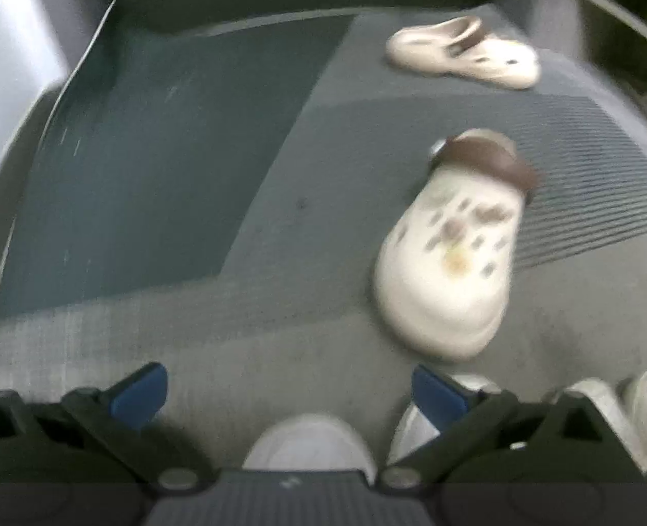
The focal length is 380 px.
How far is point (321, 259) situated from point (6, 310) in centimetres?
35.2

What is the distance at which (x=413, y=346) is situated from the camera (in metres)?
0.29

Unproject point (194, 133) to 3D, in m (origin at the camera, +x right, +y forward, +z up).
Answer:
(-0.163, 0.453, 0.169)

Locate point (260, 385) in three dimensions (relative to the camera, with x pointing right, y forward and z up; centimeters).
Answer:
(-4.8, 28.1, -9.4)

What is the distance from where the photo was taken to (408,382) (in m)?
0.28

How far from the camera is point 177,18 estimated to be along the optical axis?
669 millimetres

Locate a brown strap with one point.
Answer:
[489,162]

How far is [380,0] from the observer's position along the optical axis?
734mm

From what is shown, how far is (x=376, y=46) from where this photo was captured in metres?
0.58

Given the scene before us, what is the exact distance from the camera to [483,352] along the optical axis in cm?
29.3

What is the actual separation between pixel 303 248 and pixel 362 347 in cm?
10.6

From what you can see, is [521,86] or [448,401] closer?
[448,401]

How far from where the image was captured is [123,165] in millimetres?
427

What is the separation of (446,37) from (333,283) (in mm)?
468

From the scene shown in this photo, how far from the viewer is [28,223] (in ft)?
1.26

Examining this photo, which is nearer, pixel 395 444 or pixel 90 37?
pixel 395 444

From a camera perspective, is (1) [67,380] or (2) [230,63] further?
(2) [230,63]

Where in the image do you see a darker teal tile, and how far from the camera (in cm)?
(174, 143), 44.5 cm

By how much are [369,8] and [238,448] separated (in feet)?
2.75
